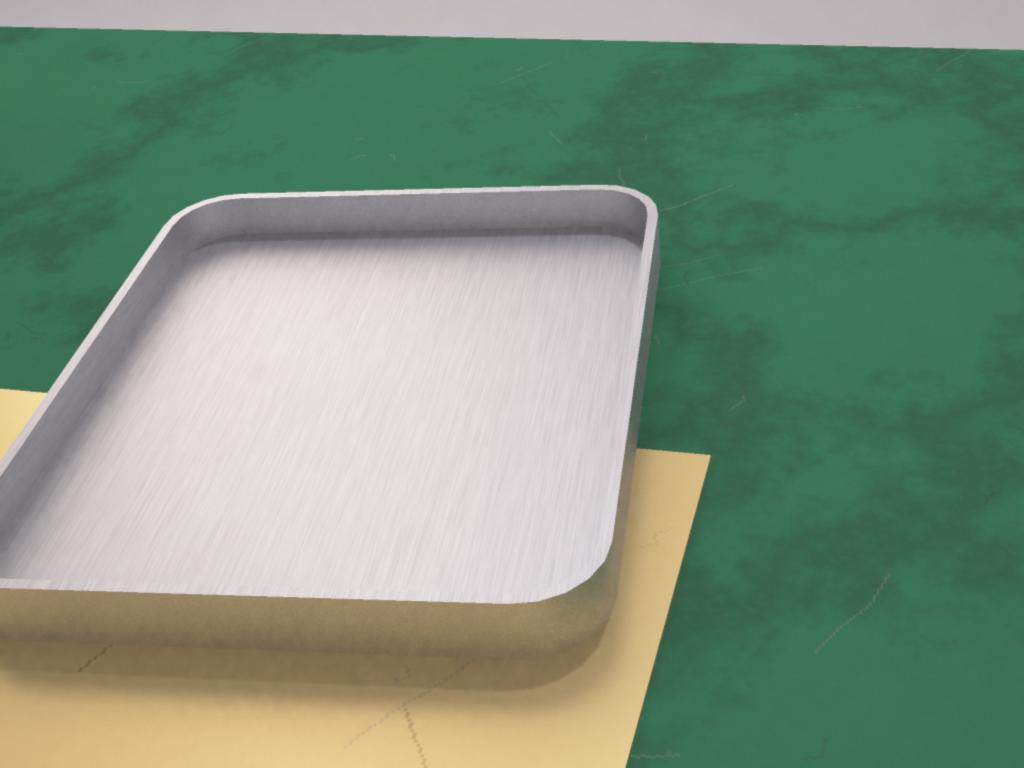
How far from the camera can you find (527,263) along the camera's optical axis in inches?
13.69

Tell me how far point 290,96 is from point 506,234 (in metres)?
0.133

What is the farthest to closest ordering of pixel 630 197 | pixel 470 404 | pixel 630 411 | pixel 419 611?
pixel 630 197, pixel 470 404, pixel 630 411, pixel 419 611

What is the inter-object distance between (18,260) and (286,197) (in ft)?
0.265

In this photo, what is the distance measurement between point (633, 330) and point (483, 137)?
138mm

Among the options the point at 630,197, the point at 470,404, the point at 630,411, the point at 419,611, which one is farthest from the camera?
the point at 630,197

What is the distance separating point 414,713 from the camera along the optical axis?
0.237m

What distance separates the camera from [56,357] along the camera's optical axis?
344mm

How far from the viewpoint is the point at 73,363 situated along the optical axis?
0.313 m

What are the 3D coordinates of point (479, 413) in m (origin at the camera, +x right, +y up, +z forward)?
(-0.007, -0.006, 0.299)

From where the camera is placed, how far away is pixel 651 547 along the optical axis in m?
0.264

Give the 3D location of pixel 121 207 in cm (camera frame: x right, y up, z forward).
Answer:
(-11.3, 5.1, 40.7)

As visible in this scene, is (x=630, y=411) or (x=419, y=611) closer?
(x=419, y=611)

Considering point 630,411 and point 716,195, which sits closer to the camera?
point 630,411

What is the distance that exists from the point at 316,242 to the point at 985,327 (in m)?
0.168

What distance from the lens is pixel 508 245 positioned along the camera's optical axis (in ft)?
1.168

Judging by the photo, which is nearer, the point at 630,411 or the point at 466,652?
the point at 466,652

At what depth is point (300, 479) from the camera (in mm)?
288

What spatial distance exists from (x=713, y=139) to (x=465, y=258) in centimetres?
9.2

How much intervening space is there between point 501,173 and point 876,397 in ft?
0.472

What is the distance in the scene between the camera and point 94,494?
0.955 feet

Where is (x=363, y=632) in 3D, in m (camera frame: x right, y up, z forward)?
(-0.026, -0.044, 0.247)

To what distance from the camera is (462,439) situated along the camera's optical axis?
0.293 meters
